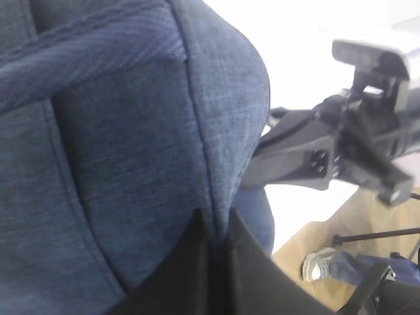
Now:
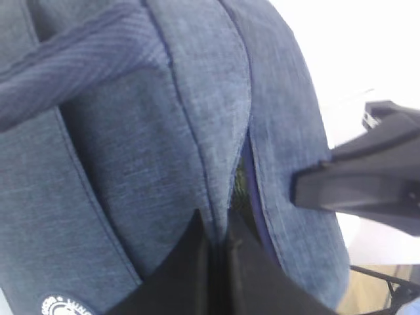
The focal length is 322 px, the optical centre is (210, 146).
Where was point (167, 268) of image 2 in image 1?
on the gripper
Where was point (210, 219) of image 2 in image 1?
moved
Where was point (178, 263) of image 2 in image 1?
on the gripper
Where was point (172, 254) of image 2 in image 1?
on the gripper
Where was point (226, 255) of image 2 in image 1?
on the gripper
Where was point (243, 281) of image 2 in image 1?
on the gripper
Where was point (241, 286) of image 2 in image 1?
on the gripper
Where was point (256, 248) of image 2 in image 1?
on the gripper
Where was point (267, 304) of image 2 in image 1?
on the gripper
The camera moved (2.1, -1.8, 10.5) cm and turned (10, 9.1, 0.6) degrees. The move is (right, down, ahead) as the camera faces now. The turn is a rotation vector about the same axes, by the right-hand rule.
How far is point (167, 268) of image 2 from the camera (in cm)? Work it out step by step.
Same point in image 1: it moves with the camera, so can't triangulate
Estimated depth ≈ 7.9 cm
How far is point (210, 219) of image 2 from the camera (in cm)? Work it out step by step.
Same point in image 1: it moved, so can't triangulate
Estimated depth ≈ 10.3 cm
